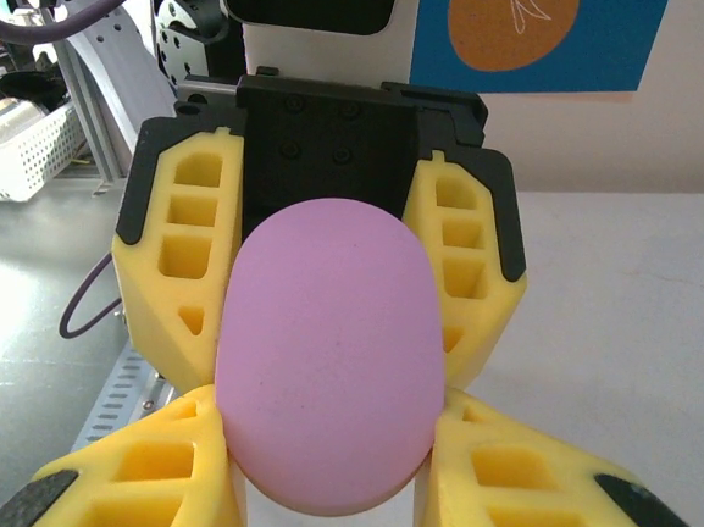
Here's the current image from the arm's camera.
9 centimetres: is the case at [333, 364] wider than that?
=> no
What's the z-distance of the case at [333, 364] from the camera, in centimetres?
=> 8.2 centimetres
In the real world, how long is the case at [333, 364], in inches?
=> 2.3 inches
